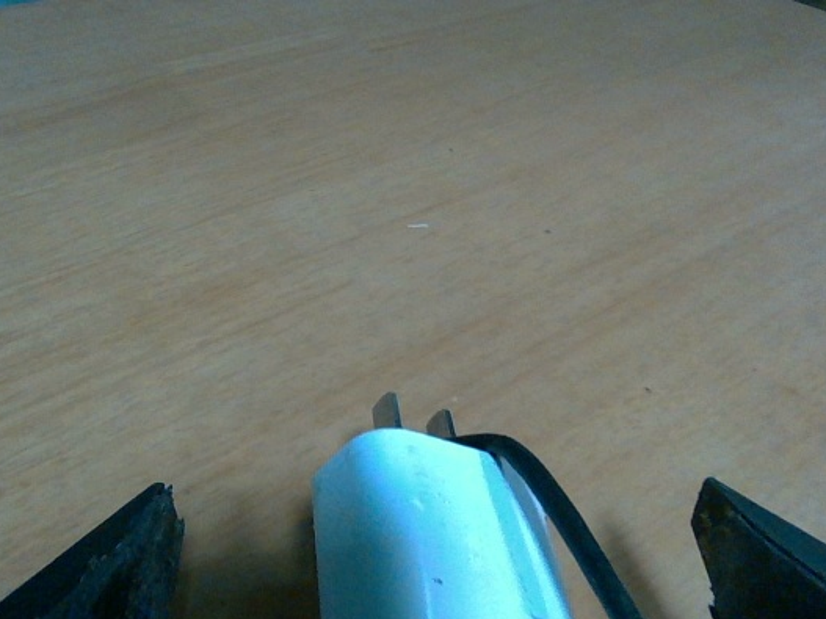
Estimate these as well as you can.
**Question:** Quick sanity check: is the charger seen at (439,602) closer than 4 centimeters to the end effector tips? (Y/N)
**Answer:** Y

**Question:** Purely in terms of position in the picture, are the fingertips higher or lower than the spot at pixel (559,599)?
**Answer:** higher

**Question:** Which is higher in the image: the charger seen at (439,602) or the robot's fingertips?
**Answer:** the robot's fingertips

